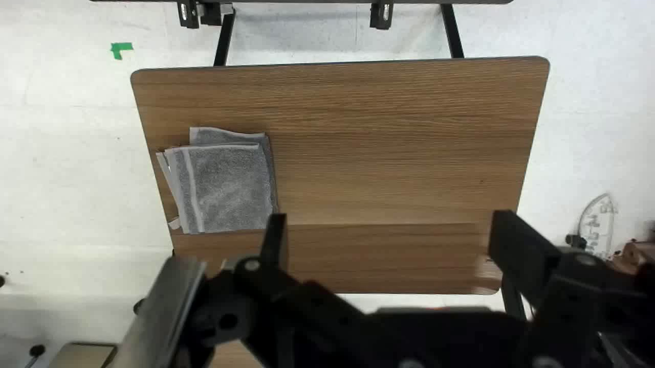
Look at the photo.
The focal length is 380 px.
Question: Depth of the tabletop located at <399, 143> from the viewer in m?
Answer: 0.59

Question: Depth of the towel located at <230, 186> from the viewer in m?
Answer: 0.60

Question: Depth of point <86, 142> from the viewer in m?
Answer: 1.37

